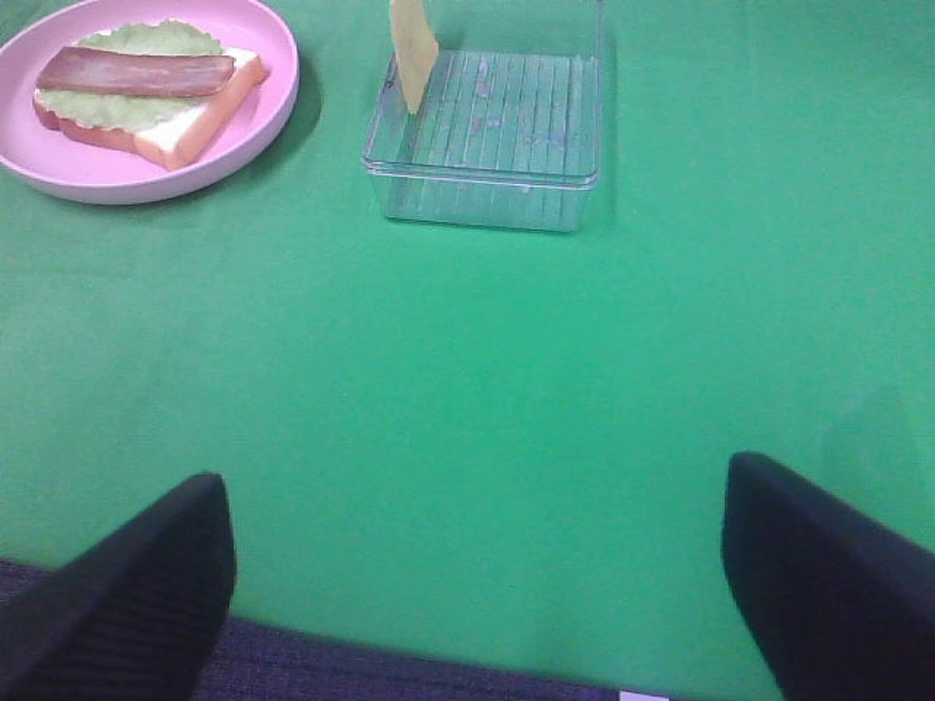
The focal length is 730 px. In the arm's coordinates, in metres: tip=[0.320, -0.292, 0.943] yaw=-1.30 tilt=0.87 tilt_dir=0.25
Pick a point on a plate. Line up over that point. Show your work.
Plate: at (279, 88)
Going straight down, the gripper lands at: (438, 645)
Offset right in the image ≈ -0.112 m
Offset up in the image ≈ 0.349 m
Image right, in the arm's axes = (cos(yaw), sin(yaw)) = (cos(-1.30), sin(-1.30)) = (0.267, -0.964)
Image up, in the arm's axes = (-sin(yaw), cos(yaw)) = (0.964, 0.267)
Move = offset right × image right + offset up × image up = -0.112 × (0.267, -0.964) + 0.349 × (0.964, 0.267) = (0.307, 0.201) m
Goal = tip + move = (0.320, -0.292) + (0.307, 0.201) = (0.627, -0.091) m
Length of the move = √(0.307² + 0.201²) = 0.367 m
Already lined up (within 0.02 m)? 0.367 ≥ 0.02, so no
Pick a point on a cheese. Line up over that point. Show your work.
Cheese: at (412, 50)
Going straight down, the gripper lands at: (438, 645)
Offset right in the image ≈ -0.023 m
Offset up in the image ≈ 0.363 m
Image right, in the arm's axes = (cos(yaw), sin(yaw)) = (cos(-1.30), sin(-1.30)) = (0.267, -0.964)
Image up, in the arm's axes = (-sin(yaw), cos(yaw)) = (0.964, 0.267)
Move = offset right × image right + offset up × image up = -0.023 × (0.267, -0.964) + 0.363 × (0.964, 0.267) = (0.344, 0.119) m
Goal = tip + move = (0.320, -0.292) + (0.344, 0.119) = (0.664, -0.173) m
Length of the move = √(0.344² + 0.119²) = 0.364 m
Already lined up (within 0.02 m)? 0.364 ≥ 0.02, so no
